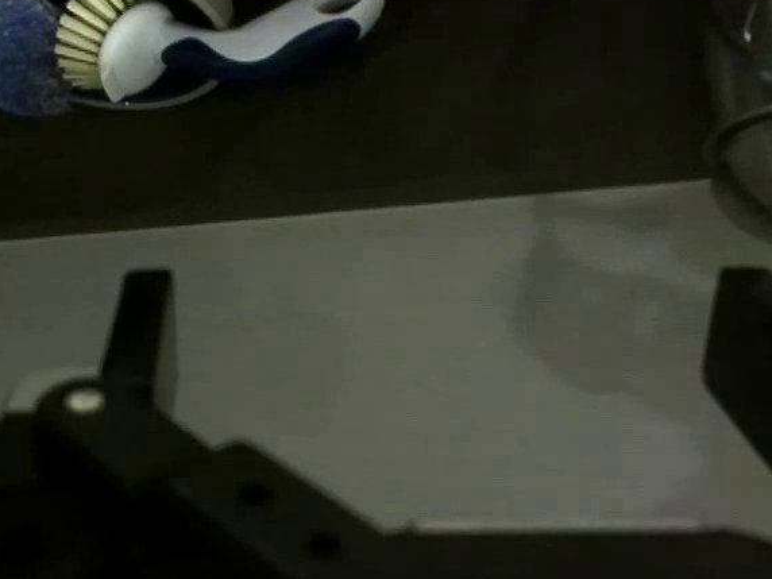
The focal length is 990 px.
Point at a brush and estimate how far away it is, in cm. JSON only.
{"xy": [120, 42], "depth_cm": 46.4}
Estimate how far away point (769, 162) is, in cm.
32.0
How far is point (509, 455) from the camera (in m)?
0.441
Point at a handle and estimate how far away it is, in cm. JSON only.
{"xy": [251, 53], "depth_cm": 45.9}
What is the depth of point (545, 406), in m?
0.443
